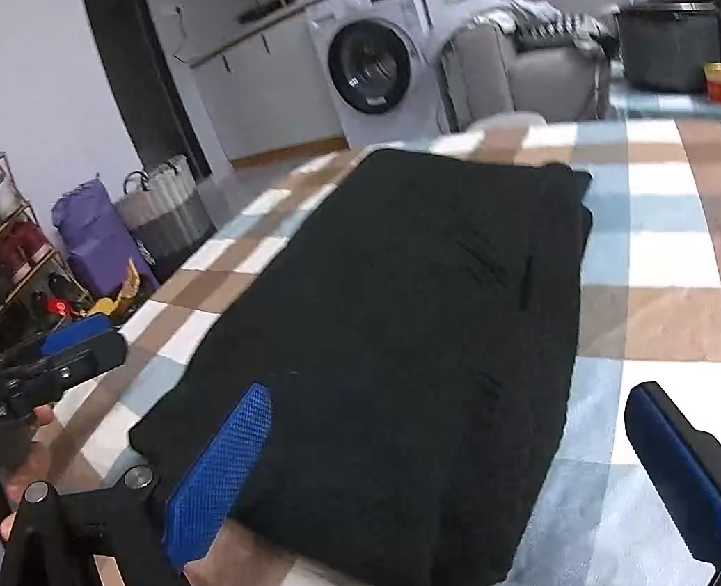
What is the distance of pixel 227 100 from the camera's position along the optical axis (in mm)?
2649

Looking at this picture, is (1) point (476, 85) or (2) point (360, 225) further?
(1) point (476, 85)

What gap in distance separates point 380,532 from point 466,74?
1.75m

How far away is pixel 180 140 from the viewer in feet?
9.01

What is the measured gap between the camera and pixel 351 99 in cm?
208.0

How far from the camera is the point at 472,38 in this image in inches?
56.30

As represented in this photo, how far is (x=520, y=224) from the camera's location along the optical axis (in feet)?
1.07

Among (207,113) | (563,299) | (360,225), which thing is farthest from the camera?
(207,113)

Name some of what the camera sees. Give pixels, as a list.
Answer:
- shoe rack (2, 232)

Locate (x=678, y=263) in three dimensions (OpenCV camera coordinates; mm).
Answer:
(229, -19, 246)

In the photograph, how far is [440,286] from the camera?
0.31m

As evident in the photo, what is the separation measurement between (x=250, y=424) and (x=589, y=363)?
19.6 centimetres

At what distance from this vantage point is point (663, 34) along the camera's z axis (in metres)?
0.66

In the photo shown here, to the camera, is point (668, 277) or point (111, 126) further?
point (111, 126)

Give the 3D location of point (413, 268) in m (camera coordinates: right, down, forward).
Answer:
(0.041, -0.019, 0.334)

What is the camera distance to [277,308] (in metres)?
0.35

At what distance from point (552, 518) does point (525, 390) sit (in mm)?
72

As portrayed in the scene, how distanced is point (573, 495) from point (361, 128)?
7.450 feet
